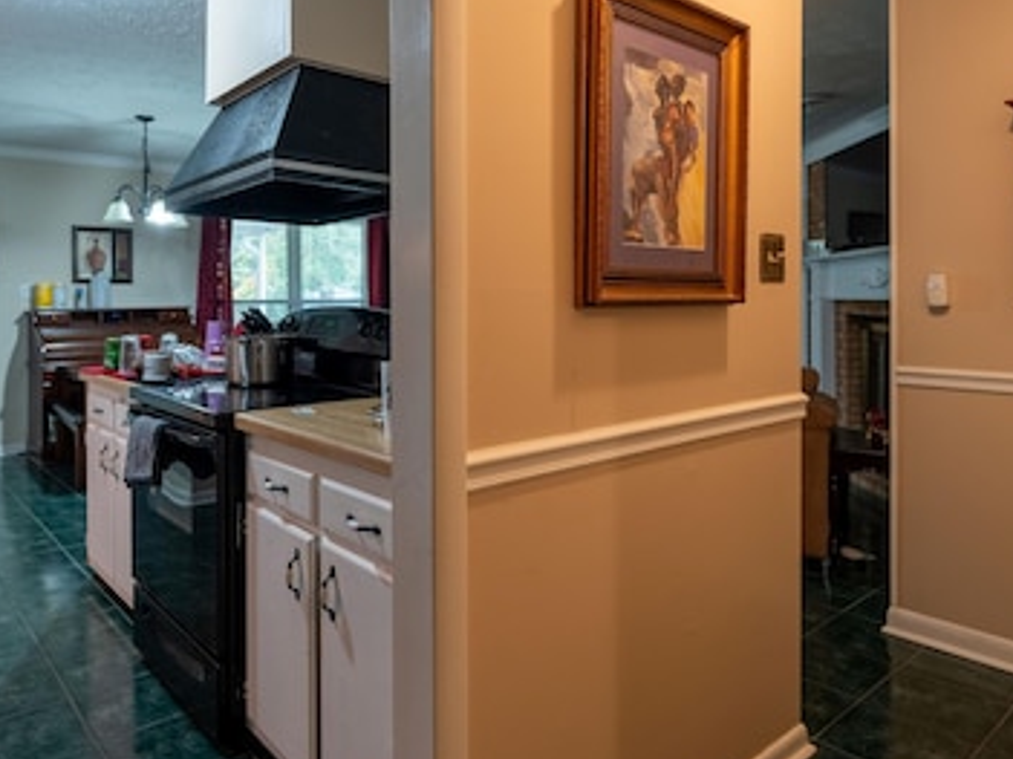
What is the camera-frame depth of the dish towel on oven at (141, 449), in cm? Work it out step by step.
Edge pixels: (148, 415), (133, 484)
Real size across the view ≈ 22.0 cm
Size in the image = sqrt((148 - 133)^2 + (484 - 415)^2) = 71 px
Focal length ≈ 730 px
Distance from the camera = focal length * real size / size in the image = 730 * 22.0 / 71 = 226.2 cm
